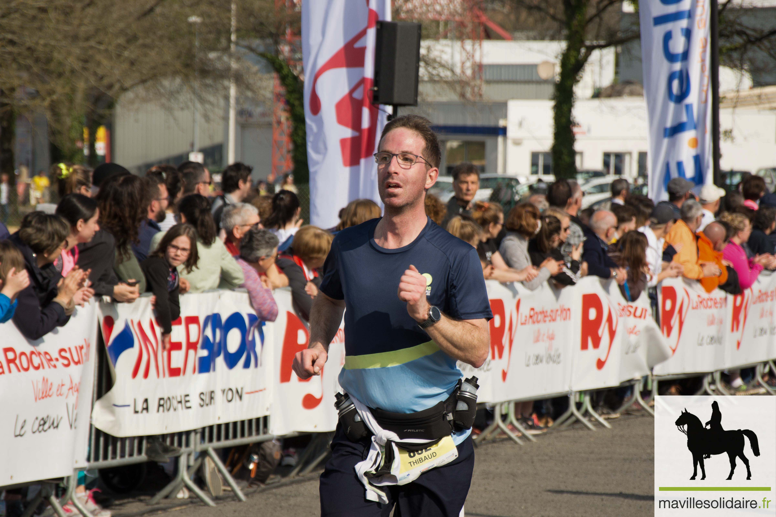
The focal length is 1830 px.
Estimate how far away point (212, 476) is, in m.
12.289
